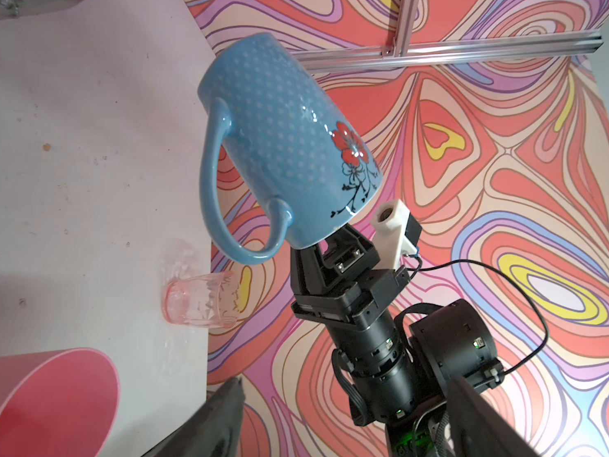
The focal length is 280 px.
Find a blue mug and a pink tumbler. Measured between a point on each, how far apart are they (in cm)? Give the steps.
Blue mug: pixel (303, 160), depth ≈ 15.0 cm
Pink tumbler: pixel (32, 406), depth ≈ 20.5 cm
Gap in the image plane ≈ 26.3 cm
Depth gap = 20.5 − 15.0 = 5.5 cm
Total distance = √(gap in the image plane² + depth gap²) = √(26.3² + 5.5²) = 26.9 cm
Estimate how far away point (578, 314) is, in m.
0.575
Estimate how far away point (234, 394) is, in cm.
8.7
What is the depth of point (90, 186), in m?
0.306
